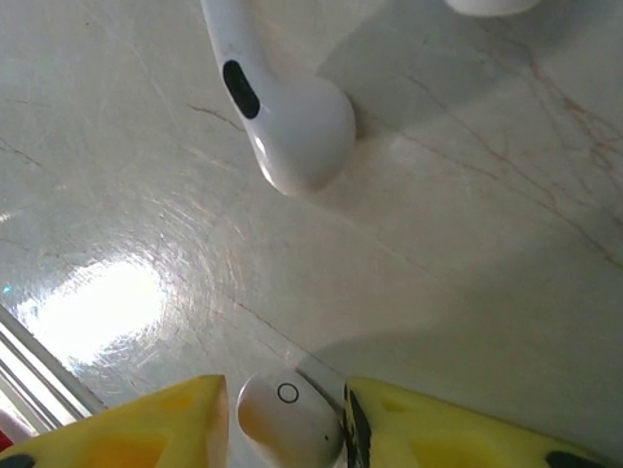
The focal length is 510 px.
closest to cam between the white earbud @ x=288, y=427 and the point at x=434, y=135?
point at x=434, y=135

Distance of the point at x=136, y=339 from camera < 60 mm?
No

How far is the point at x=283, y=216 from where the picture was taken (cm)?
8.4

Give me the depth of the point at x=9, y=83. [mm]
122

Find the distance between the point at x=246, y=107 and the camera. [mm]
60

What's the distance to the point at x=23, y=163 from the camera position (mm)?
137

